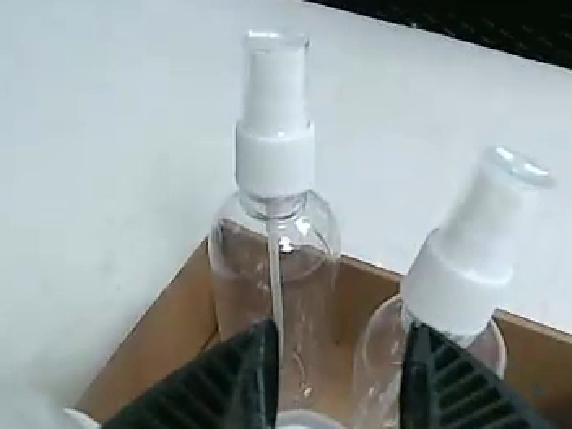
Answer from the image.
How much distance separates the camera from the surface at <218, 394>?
11.4 cm
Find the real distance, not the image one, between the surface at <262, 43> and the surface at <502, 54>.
28.7 cm
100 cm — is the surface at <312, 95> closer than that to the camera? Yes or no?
Yes
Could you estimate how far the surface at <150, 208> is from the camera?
36.8 cm
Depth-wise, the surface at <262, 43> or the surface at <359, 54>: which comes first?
The surface at <262, 43>
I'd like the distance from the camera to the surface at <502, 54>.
44.3 cm
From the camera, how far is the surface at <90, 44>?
46.6 cm
